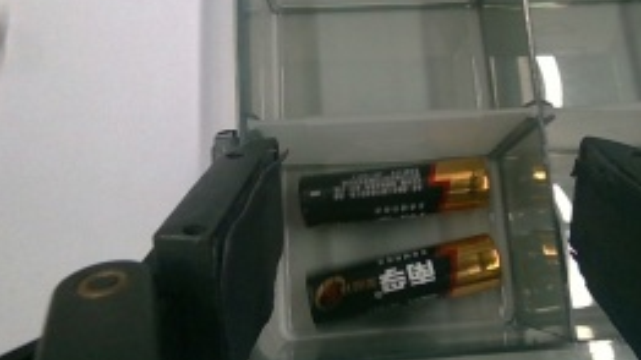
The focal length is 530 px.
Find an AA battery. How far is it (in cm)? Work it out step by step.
Position in the image: (426, 187)
Edges: (302, 202), (487, 181)
Apparent size = sqrt((487 - 302)^2 + (202 - 181)^2) = 186 px
True size: about 4.8 cm
Distance = focal length * true size / apparent size = 530 * 4.8 / 186 = 13.7 cm
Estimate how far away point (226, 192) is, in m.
0.08
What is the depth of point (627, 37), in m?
0.17
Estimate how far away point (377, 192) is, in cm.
13.7
